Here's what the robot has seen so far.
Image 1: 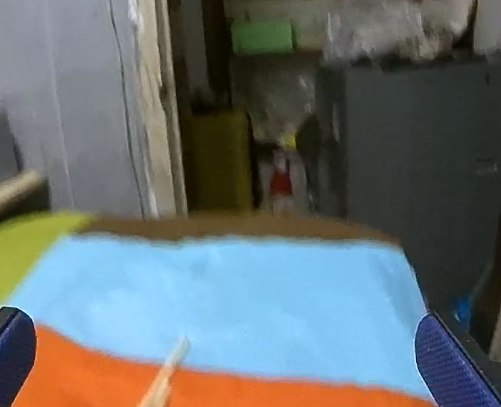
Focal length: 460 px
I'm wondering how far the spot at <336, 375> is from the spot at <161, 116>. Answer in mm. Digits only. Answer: 597
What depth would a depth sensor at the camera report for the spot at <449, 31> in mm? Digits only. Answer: 1109
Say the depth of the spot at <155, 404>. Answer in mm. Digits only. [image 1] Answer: 268
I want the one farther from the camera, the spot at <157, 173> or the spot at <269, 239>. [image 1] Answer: spot at <157, 173>
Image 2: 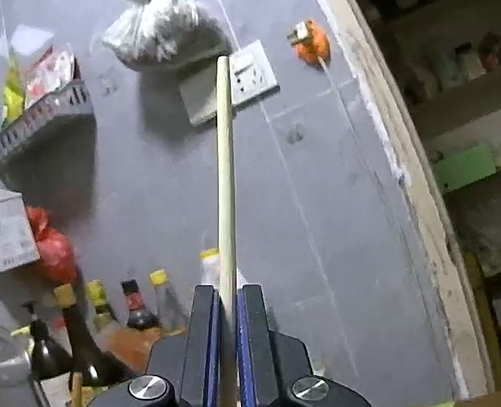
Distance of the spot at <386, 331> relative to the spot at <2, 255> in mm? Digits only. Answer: 700
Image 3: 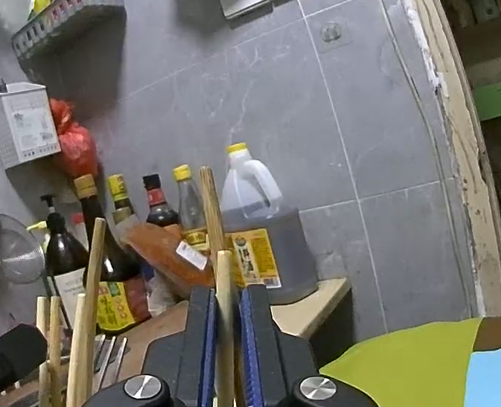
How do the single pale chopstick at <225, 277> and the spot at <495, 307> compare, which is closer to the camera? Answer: single pale chopstick at <225, 277>
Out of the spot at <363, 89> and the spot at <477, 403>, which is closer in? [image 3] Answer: spot at <477, 403>
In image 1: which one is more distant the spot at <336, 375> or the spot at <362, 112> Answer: spot at <362, 112>
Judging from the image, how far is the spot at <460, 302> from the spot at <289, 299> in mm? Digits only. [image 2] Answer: 280
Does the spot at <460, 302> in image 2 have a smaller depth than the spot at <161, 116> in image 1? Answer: yep
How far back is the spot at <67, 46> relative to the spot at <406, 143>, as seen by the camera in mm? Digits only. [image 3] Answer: 263
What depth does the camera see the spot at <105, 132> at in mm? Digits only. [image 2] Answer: 888
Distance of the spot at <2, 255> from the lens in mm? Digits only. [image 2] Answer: 780
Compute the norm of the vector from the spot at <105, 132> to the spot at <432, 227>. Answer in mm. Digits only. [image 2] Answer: 640
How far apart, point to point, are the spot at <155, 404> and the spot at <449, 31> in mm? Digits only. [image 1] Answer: 1197
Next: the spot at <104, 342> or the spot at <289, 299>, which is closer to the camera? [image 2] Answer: spot at <104, 342>
